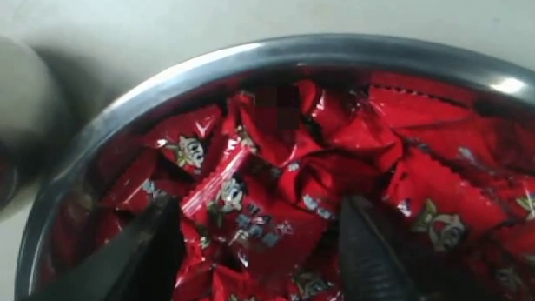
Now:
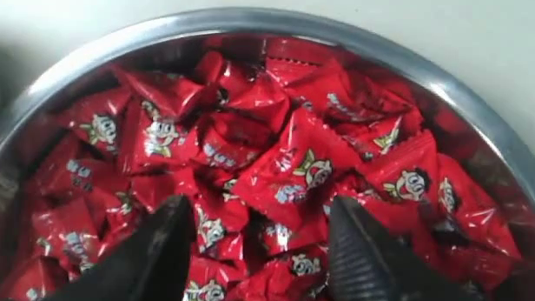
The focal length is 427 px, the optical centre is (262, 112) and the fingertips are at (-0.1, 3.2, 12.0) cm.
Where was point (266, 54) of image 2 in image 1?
[370, 82]
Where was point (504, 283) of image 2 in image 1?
out of view
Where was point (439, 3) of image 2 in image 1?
out of view
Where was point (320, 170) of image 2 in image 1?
[447, 226]
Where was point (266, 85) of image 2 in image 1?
[369, 120]
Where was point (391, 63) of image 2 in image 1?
out of view
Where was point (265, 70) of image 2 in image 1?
[367, 99]
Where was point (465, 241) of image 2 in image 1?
out of view
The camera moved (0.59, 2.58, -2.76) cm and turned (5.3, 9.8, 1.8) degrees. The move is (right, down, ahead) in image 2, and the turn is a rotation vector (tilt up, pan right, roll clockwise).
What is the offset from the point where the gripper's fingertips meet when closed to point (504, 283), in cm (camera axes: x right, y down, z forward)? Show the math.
Same point in image 1: out of view, so can't triangulate
Depth ≈ 15.2 cm
Right of the camera = (x − centre x) × depth / focal length = (504 − 262) × 15.2 / 427 = 8.6 cm
Down from the camera = (y − centre y) × depth / focal length = (283 − 112) × 15.2 / 427 = 6.1 cm
From the fingertips = (right, down, depth) − fingertips = (8.6, 6.1, 15.2) − (-0.1, 3.2, 12.0) = (8.7, 2.9, 3.2) cm
Would closing now pinch that exact spot? no
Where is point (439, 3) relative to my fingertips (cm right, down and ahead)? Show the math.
Same point in image 1: out of view, so can't triangulate
Depth ≈ 16.4 cm
Right of the camera = (x − centre x) × depth / focal length = (439 − 262) × 16.4 / 427 = 6.8 cm
Down from the camera = (y − centre y) × depth / focal length = (3 − 112) × 16.4 / 427 = -4.2 cm
From the fingertips = (right, down, depth) − fingertips = (6.8, -4.2, 16.4) − (-0.1, 3.2, 12.0) = (6.9, -7.4, 4.4) cm
Would closing now pinch that exact spot? no
